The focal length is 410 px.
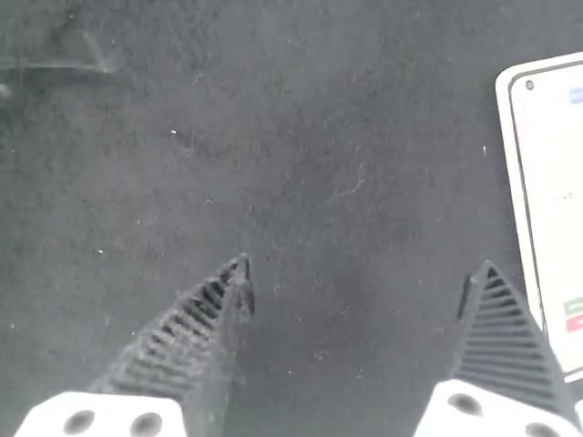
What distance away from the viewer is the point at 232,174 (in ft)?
0.588

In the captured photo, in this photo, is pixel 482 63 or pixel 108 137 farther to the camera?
pixel 482 63

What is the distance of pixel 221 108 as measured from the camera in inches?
6.97

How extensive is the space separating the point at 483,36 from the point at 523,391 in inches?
6.86

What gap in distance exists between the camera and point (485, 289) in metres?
0.106

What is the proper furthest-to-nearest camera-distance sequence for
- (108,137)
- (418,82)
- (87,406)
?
(418,82) > (108,137) > (87,406)

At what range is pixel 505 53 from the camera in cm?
20.0

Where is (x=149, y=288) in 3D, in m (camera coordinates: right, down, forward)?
(-0.058, 0.032, 0.177)

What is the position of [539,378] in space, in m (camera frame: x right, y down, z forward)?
(0.049, 0.032, 0.080)

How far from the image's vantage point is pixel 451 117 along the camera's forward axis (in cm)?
19.7

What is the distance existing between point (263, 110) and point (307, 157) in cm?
2.8

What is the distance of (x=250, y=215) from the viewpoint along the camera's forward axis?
0.598 feet

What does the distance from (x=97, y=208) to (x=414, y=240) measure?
0.142 meters

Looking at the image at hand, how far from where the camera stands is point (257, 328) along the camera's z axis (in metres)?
0.187

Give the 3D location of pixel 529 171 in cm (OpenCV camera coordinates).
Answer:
(12.0, -2.0, 20.5)

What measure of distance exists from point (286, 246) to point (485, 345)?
10.7cm

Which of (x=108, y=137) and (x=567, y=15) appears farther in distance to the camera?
(x=567, y=15)

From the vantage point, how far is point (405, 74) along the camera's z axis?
0.192 meters

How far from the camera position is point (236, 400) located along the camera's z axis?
0.188 meters

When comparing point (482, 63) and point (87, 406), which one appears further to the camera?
point (482, 63)

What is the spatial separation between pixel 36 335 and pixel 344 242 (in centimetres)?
13.6

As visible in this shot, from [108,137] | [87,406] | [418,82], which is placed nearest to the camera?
[87,406]

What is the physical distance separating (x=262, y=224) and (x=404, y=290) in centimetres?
7.6
